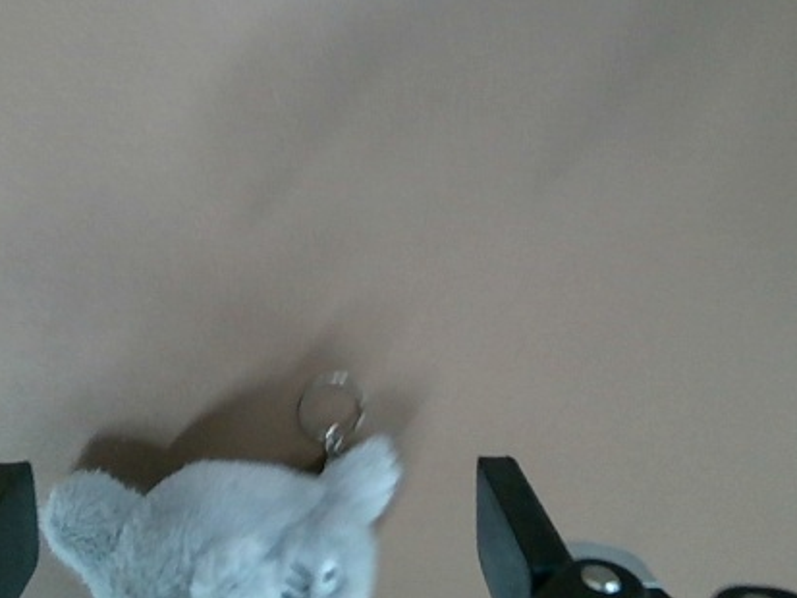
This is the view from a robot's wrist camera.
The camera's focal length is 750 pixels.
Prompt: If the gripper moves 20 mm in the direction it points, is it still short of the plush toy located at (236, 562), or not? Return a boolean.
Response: true

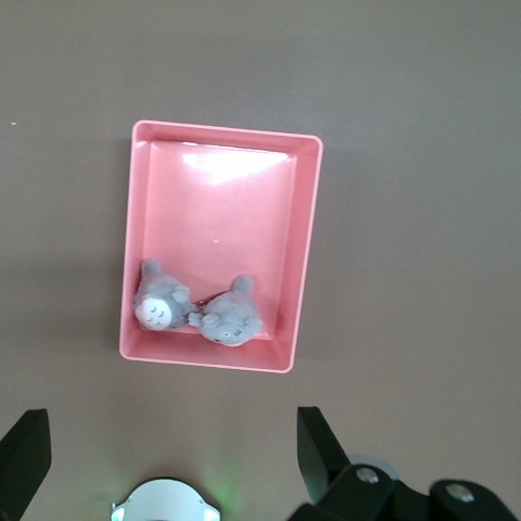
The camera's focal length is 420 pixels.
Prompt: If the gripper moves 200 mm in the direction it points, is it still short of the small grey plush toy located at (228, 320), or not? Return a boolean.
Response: true

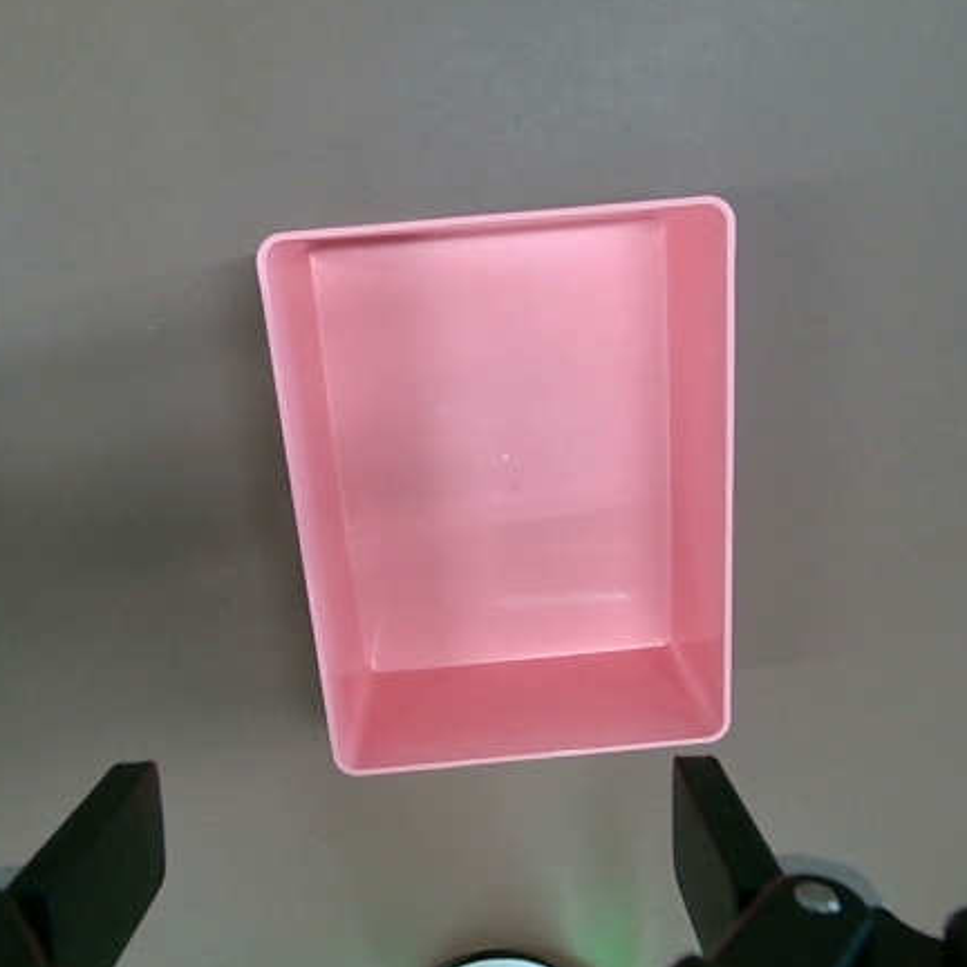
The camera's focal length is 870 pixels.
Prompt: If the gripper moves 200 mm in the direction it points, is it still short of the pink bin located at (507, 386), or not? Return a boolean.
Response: true

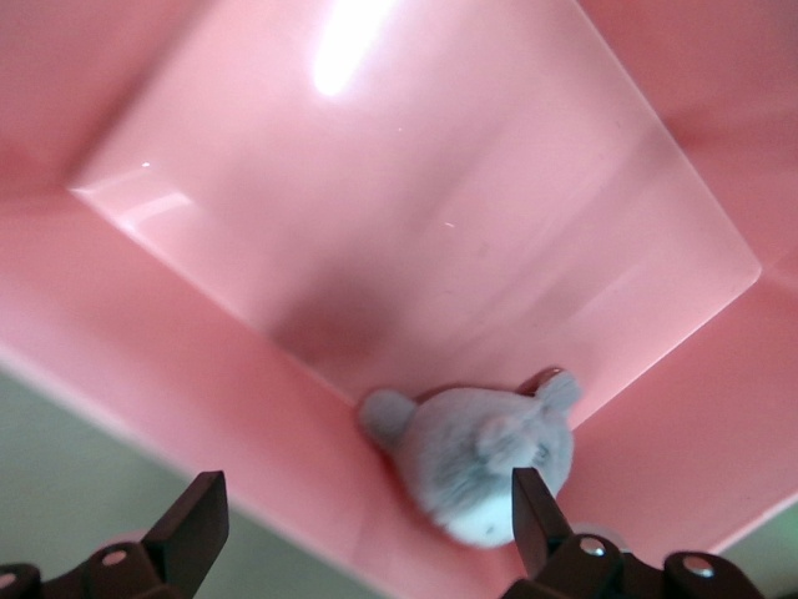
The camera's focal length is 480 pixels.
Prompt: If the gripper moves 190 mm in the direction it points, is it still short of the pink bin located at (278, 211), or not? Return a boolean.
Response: false

